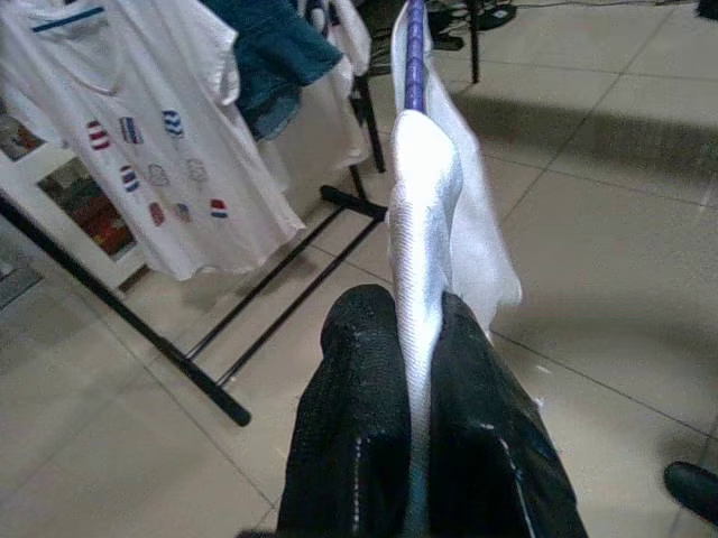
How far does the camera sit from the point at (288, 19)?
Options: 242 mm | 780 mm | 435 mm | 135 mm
780 mm
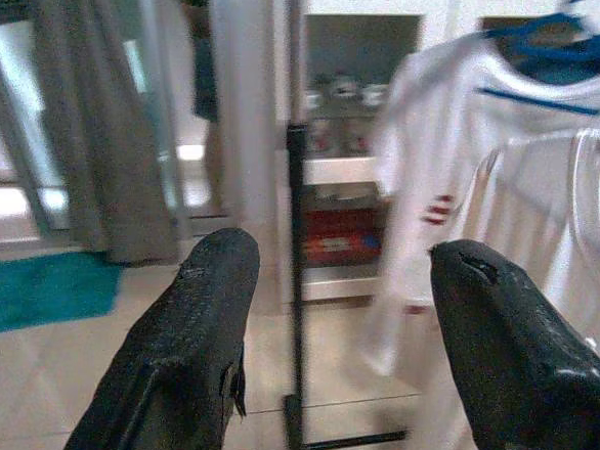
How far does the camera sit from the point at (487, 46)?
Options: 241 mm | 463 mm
463 mm
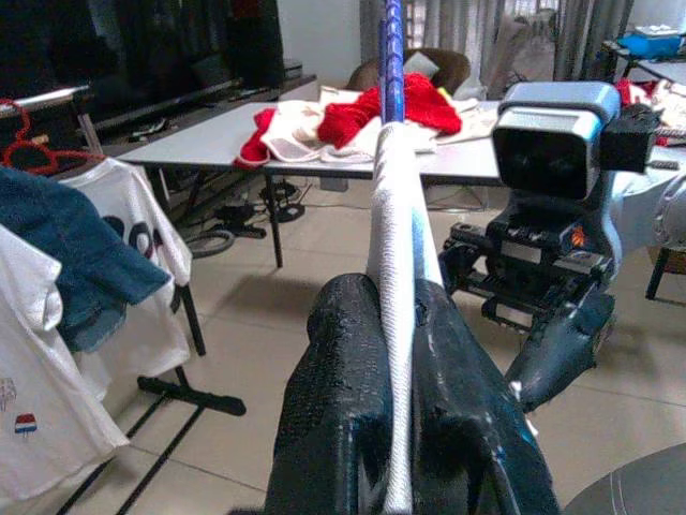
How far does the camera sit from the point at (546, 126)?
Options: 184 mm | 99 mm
184 mm
